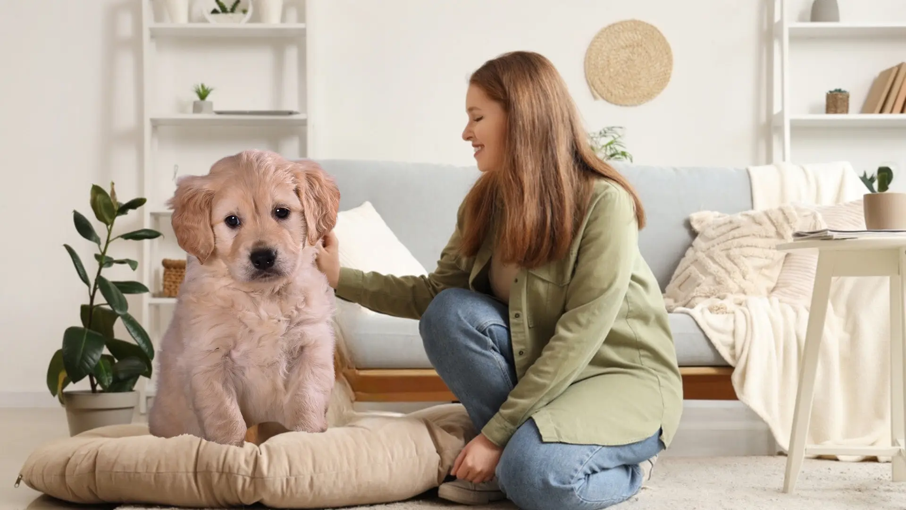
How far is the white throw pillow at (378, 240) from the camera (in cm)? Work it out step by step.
Opposite edges: (365, 201), (425, 274)
Actual size ≈ 27.7 cm
Size in the image = √((425 − 365)² + (274 − 201)²) = 94 px
Focal length ≈ 860 px
Distance = focal length × actual size ÷ size in the image = 860 × 27.7 ÷ 94 = 253.4 cm
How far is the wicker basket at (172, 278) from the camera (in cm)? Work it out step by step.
Opposite edges: (174, 258), (172, 297)
Actual size ≈ 15.7 cm
Size in the image = √((174 − 172)² + (297 − 258)²) = 39 px
Distance = focal length × actual size ÷ size in the image = 860 × 15.7 ÷ 39 = 346.2 cm
